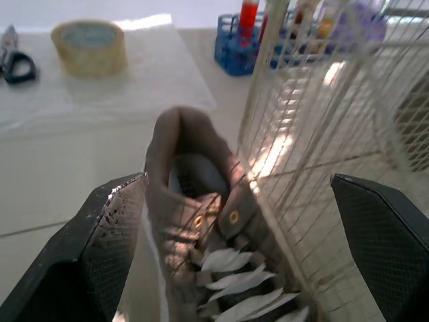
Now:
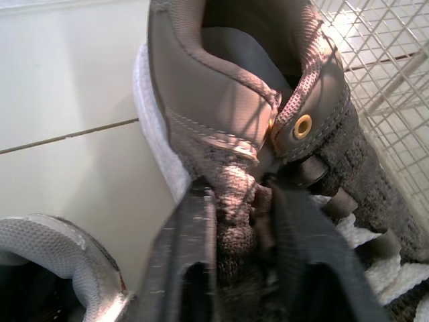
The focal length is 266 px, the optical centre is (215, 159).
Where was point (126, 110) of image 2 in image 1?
hidden
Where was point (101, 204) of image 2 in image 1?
hidden
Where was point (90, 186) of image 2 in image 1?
hidden
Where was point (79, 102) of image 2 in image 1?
hidden
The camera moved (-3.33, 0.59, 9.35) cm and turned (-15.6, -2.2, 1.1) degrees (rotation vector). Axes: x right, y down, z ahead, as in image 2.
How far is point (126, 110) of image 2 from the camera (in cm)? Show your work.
In image 1: hidden, so can't triangulate
Estimated depth ≈ 17.0 cm
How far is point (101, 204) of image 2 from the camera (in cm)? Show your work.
In image 1: hidden, so can't triangulate
Estimated depth ≈ 14.0 cm
